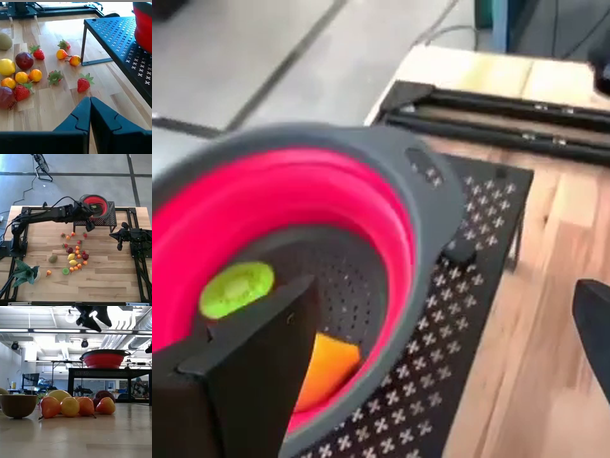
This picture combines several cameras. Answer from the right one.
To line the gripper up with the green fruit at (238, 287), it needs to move 12.1 cm to the left.
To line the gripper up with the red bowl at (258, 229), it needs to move 12.3 cm to the left.
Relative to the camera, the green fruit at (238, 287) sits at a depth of 25.8 cm.
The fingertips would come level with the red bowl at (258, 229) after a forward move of 18.3 cm.
